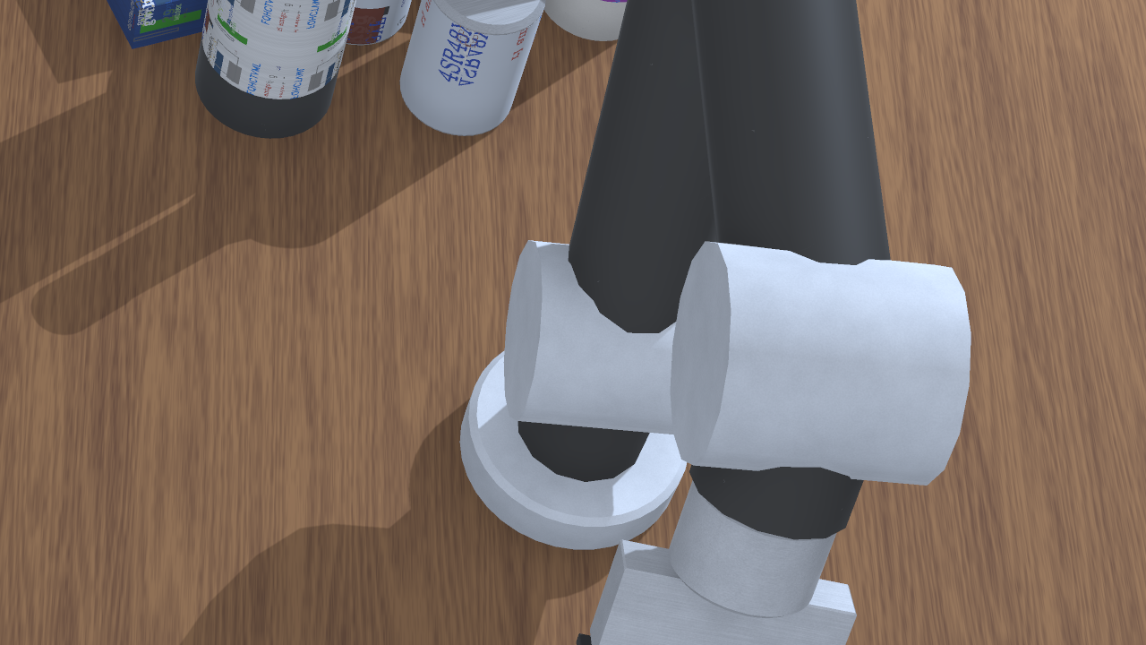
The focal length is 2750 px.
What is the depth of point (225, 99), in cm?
170.6
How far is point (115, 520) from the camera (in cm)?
155.1
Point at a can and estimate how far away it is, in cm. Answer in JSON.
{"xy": [467, 62], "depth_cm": 169.7}
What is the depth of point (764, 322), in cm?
119.1
